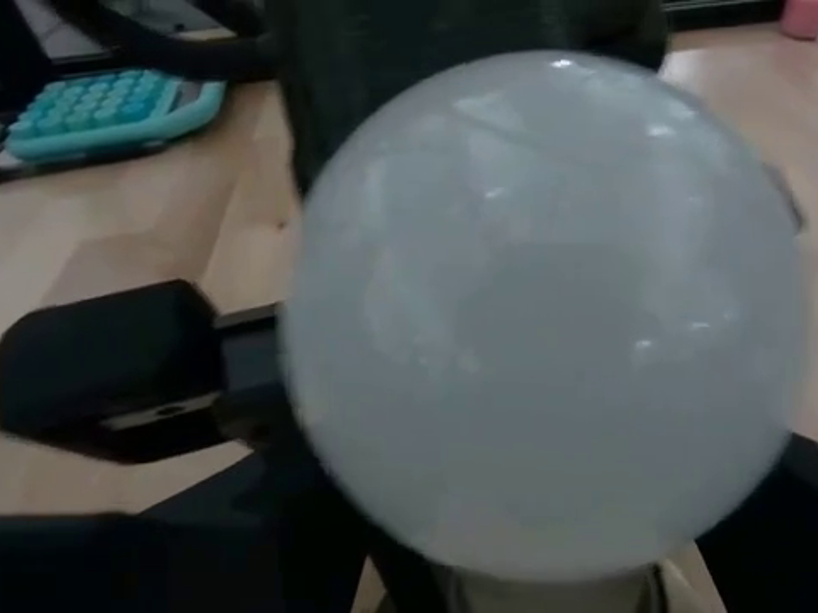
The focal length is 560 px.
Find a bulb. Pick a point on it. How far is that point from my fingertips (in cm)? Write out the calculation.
Where the fingertips would meet: pixel (523, 405), depth ≈ 10.9 cm
Bulb: pixel (546, 314), depth ≈ 5.9 cm
Ahead = object depth - fingertip depth = 5.9 - 10.9 = -5.0 cm
Right of the fingertips ≈ -0.2 cm
Down from the fingertips ≈ -1.8 cm
Distance = √(ahead² + right² + down²) = √((-5.0)² + (-0.2)² + (-1.8)²) = 5.3 cm
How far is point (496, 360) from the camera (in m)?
0.059
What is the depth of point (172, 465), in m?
0.212
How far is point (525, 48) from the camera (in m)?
0.088
